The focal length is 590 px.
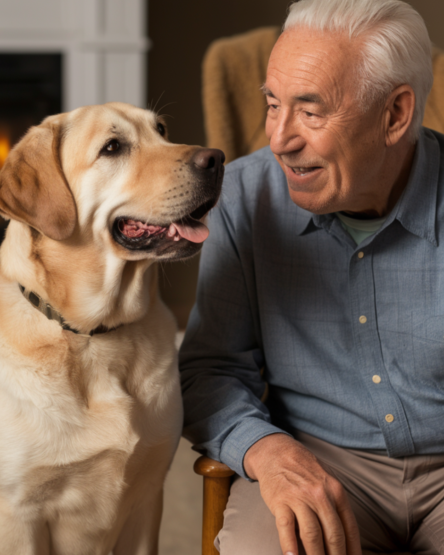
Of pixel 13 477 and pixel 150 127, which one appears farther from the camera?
pixel 150 127

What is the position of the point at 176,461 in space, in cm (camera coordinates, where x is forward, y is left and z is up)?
(244, 19, -77)

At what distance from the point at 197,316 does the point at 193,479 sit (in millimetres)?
1173

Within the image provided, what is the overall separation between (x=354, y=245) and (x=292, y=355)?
0.92 ft

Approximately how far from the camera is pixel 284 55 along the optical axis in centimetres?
120

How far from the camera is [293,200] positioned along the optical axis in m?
1.26

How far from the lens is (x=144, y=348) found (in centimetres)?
116

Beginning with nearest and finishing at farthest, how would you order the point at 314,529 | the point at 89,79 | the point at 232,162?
the point at 314,529 → the point at 232,162 → the point at 89,79

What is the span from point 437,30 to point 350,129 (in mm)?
3003

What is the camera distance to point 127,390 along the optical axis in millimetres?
1123

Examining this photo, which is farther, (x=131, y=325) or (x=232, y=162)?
(x=232, y=162)

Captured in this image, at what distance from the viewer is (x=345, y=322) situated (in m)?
1.29

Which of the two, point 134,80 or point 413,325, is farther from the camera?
point 134,80

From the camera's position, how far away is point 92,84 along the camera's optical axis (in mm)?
3008

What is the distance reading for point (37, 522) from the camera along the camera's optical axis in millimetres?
1049

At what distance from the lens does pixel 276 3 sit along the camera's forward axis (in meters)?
3.57

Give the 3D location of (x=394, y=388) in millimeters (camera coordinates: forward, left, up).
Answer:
(1249, -367, -236)

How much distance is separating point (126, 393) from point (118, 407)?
0.04m

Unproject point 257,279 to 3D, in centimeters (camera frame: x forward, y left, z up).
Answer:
(133, -8, 0)

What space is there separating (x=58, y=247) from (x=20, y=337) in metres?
0.18

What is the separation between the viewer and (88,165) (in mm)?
1136

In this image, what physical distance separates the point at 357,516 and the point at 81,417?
0.61 metres

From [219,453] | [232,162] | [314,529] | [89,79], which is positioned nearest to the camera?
[314,529]
